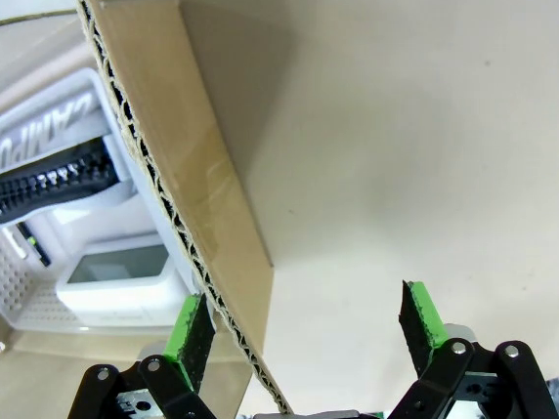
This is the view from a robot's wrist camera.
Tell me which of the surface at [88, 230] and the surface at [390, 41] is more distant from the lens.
surface at [88, 230]
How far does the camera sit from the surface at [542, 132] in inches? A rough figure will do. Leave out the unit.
9
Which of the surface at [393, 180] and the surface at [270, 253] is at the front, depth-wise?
surface at [393, 180]
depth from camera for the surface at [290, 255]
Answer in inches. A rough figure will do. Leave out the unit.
12
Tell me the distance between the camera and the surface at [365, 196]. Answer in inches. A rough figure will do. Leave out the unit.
11
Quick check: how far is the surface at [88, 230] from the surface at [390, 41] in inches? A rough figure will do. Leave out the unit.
13
